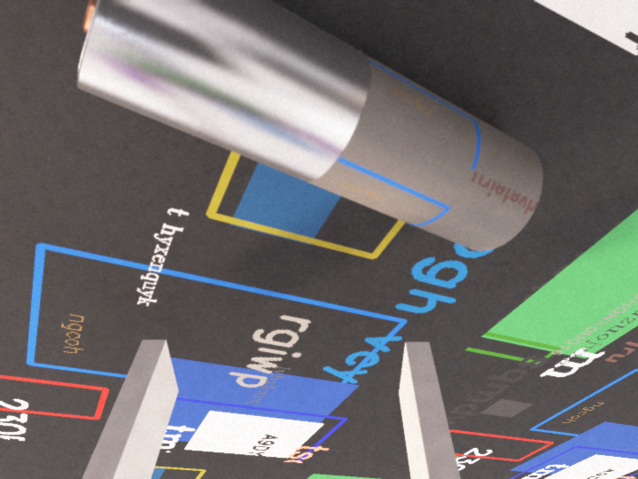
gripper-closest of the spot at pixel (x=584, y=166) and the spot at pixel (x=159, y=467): The spot at pixel (x=584, y=166)
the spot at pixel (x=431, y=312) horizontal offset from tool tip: Right by 4 centimetres
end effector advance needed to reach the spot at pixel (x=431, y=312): 2 centimetres
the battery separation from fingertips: 7 centimetres
